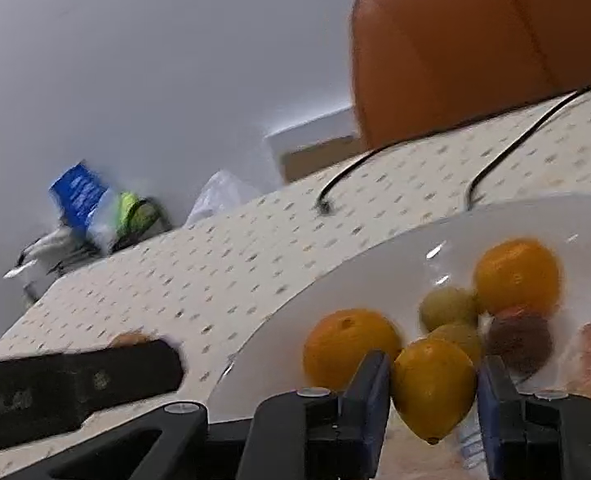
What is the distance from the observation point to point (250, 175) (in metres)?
1.91

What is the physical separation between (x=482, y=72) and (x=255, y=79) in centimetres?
123.5

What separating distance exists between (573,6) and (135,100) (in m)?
1.55

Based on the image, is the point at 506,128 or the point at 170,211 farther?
the point at 170,211

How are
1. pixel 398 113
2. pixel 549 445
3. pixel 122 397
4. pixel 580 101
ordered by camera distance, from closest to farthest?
pixel 549 445
pixel 122 397
pixel 580 101
pixel 398 113

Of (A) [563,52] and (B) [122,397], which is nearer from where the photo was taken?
(B) [122,397]

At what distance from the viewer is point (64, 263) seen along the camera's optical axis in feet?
6.91

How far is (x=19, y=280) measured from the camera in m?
2.06

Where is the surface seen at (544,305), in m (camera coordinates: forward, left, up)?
(0.224, -0.097, -0.027)

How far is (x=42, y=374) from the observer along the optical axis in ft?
0.39

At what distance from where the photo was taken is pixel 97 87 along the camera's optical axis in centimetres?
191.5

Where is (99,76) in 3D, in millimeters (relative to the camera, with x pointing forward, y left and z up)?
(1895, 666, 521)

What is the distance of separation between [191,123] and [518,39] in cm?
139.3

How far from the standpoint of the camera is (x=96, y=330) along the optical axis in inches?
18.99

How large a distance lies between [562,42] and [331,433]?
0.65 meters

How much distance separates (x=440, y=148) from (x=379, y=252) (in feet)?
0.78

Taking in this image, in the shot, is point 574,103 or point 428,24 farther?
point 428,24

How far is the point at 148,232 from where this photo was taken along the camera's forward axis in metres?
1.99

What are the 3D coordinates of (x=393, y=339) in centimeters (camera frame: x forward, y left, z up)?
(23.9, -3.8, -4.0)

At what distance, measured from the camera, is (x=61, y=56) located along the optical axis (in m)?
1.90

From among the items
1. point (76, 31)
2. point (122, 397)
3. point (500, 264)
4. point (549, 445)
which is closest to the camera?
point (549, 445)

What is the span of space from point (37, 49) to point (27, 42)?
0.180 ft

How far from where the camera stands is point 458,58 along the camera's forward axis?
60.8cm
